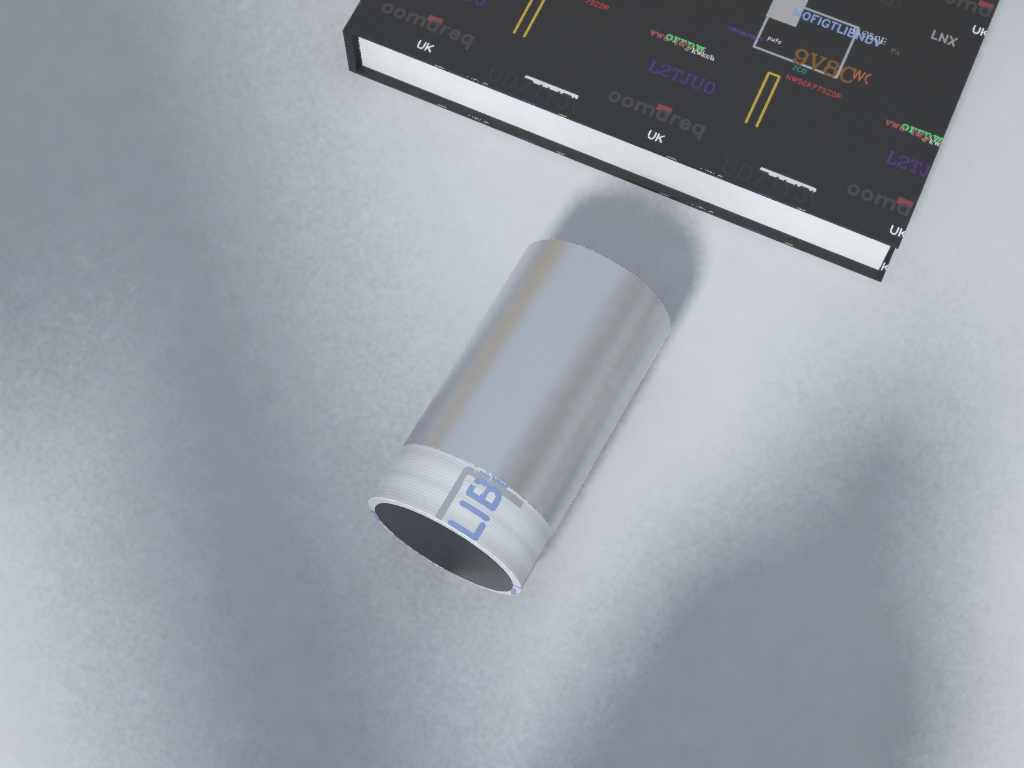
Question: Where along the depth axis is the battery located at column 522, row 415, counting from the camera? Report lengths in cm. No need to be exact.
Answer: 28

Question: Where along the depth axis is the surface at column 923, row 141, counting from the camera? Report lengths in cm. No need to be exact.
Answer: 32

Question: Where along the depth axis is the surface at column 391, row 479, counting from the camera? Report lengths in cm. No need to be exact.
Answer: 28

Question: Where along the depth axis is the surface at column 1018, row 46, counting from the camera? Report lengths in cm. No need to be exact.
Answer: 35

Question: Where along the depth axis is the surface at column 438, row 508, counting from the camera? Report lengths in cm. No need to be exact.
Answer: 28

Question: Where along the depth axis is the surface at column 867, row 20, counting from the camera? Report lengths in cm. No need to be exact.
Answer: 33

